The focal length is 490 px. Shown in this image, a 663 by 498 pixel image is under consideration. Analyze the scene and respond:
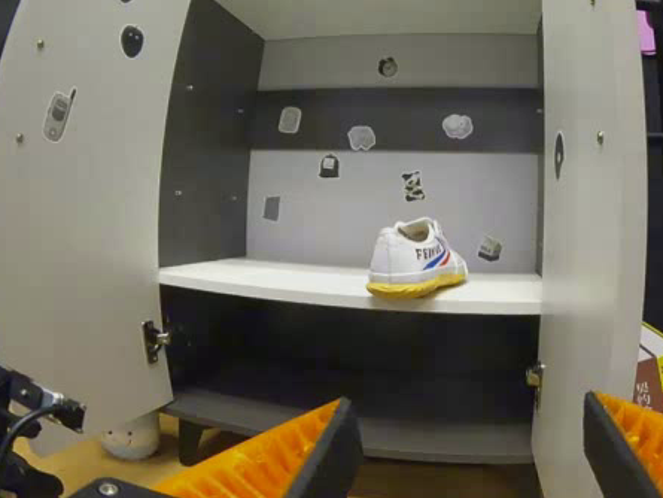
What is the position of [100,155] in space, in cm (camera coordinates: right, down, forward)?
(-26.2, -10.1, 47.1)

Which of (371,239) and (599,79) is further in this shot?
(371,239)

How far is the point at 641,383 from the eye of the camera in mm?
442

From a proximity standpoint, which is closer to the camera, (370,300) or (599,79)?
(599,79)

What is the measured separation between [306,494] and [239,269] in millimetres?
609

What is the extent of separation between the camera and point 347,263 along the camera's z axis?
2.750 feet

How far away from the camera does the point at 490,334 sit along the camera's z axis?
28.07 inches

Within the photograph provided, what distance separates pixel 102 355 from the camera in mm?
480

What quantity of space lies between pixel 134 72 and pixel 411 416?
0.580m

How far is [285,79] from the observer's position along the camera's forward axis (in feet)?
2.740

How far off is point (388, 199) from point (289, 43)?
1.275ft

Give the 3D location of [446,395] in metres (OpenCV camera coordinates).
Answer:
(0.149, 0.240, 0.630)

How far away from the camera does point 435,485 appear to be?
1.867 ft

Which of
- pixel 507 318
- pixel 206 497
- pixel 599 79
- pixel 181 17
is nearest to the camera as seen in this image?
pixel 206 497

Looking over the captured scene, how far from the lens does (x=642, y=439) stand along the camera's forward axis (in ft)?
0.353

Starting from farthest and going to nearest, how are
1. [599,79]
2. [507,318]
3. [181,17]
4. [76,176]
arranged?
[507,318], [181,17], [76,176], [599,79]

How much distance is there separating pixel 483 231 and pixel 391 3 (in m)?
0.454

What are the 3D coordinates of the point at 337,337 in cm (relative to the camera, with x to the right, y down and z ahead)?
(0.5, 16.9, 78.8)

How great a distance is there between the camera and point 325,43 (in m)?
0.808

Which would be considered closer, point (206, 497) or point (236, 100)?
point (206, 497)

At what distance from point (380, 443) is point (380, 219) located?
1.456 feet

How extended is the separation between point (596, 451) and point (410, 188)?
70.3 centimetres

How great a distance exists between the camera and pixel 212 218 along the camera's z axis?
0.748 m
